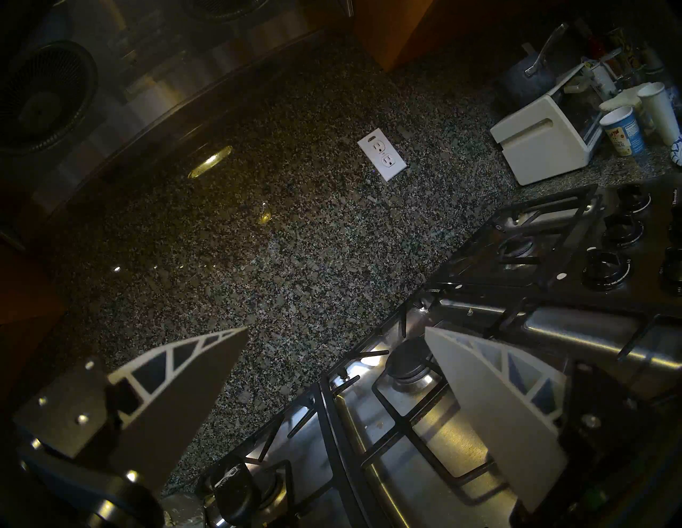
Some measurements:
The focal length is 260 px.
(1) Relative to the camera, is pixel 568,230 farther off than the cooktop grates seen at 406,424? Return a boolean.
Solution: true
